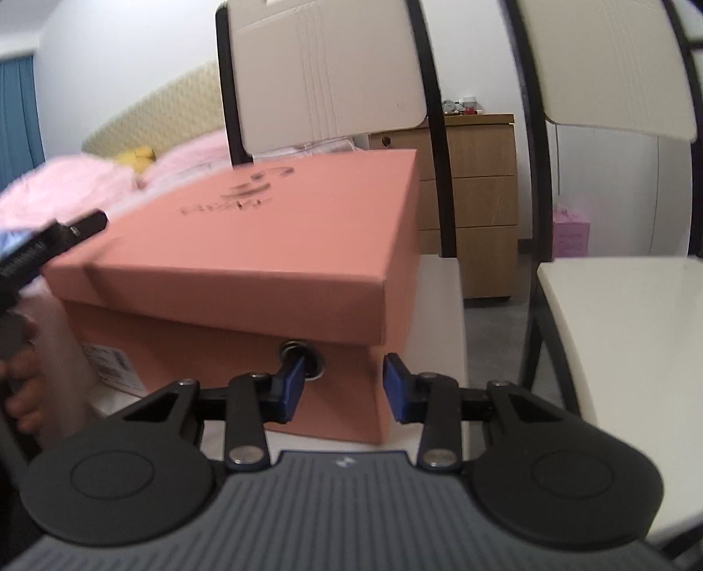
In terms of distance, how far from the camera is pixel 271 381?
0.099m

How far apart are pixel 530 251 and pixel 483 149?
636 millimetres

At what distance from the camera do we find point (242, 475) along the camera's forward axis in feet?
0.164

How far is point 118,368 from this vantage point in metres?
0.230

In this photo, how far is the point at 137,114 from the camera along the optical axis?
1.316 m

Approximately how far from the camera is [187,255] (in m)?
0.160

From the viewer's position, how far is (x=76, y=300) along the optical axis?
198 millimetres

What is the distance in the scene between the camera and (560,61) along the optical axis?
27.5cm

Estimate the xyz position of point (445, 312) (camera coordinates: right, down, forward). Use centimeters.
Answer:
(10.5, 3.0, 32.5)

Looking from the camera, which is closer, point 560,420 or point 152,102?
point 560,420

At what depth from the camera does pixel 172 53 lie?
47.12 inches

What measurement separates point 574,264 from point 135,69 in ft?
6.879

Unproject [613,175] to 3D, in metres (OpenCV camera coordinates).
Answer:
(0.727, -0.288, 0.619)

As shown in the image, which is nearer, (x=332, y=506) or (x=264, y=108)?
(x=332, y=506)

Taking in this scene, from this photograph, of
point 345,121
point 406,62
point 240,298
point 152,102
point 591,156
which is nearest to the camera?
point 240,298

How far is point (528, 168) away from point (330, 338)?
4.268 feet

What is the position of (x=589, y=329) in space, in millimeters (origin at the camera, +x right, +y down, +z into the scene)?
(225, 42, 235)

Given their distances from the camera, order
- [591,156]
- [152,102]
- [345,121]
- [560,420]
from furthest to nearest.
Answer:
[152,102]
[591,156]
[345,121]
[560,420]

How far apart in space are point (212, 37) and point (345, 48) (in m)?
1.260

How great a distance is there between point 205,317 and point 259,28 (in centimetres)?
48.5

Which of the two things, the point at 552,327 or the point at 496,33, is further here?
the point at 496,33

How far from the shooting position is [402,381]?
101 millimetres

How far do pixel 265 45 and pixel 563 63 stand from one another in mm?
429
